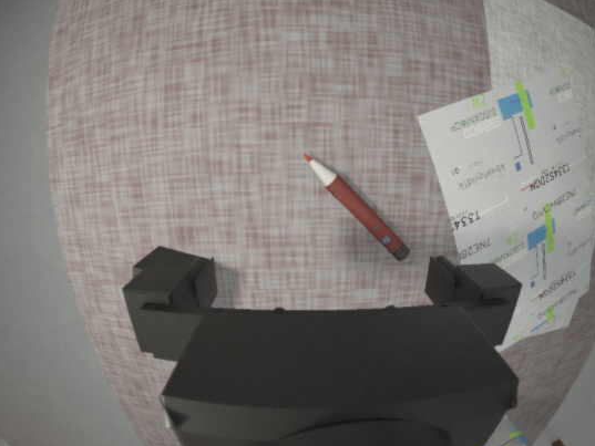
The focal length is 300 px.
I want to know how far the surface at 318,31 is from the camera. I need it in centimetres.
20.3 centimeters

What is the distance between the camera and the surface at 213,41? I need it in centimetres.
20.5 centimeters

Camera distance of the marker at pixel 360,210? I need it in centimetres.
22.6 centimeters

What depth does the camera see the surface at 588,379 at? I need it in centimetres.
121.7 centimeters

